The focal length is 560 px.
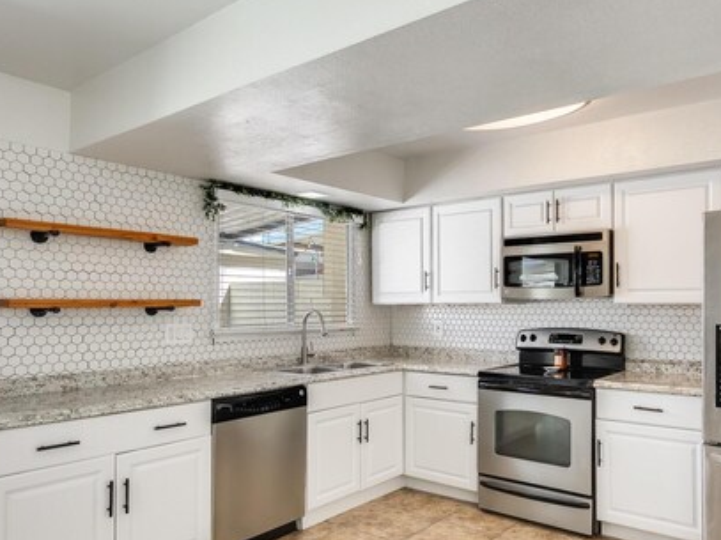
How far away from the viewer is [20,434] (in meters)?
2.31

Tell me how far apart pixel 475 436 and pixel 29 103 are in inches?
121

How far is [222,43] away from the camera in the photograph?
7.37ft

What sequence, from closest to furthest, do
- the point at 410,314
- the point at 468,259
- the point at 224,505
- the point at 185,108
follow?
the point at 185,108, the point at 224,505, the point at 468,259, the point at 410,314

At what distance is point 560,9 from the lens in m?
1.52

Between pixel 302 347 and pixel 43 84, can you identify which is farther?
pixel 302 347

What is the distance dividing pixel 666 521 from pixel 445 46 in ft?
8.66

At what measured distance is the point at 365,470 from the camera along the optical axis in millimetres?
3692

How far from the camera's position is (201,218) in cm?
369

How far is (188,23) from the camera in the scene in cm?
237

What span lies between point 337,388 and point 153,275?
127 centimetres

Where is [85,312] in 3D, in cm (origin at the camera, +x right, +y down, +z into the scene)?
(-141, 23, 313)

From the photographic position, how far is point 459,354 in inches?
174

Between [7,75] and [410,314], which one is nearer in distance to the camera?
[7,75]

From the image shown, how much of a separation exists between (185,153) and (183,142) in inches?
7.7

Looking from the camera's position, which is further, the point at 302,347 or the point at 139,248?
the point at 302,347

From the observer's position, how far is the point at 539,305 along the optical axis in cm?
397

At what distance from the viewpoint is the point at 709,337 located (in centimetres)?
242

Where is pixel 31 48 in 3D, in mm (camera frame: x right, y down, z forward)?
(-1365, -920, 2643)

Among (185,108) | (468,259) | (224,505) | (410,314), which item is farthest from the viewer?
(410,314)

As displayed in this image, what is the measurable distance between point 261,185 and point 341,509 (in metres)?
2.17

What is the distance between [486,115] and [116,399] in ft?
6.94

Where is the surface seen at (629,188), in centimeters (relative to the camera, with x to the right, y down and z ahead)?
(164, -50, 329)
